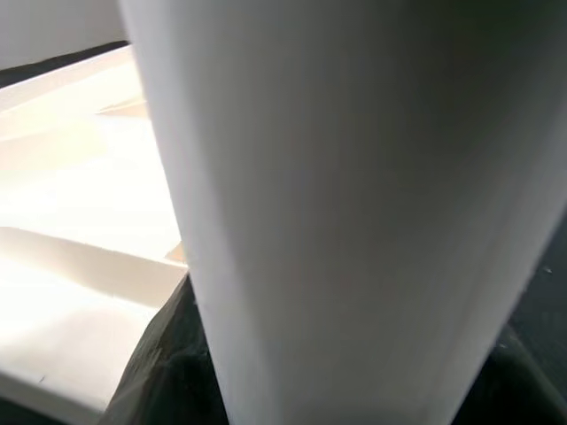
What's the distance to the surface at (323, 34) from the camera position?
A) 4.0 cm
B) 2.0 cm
A
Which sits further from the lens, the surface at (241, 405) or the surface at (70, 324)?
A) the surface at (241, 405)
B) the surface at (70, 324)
B
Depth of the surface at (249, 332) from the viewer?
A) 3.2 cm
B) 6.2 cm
B
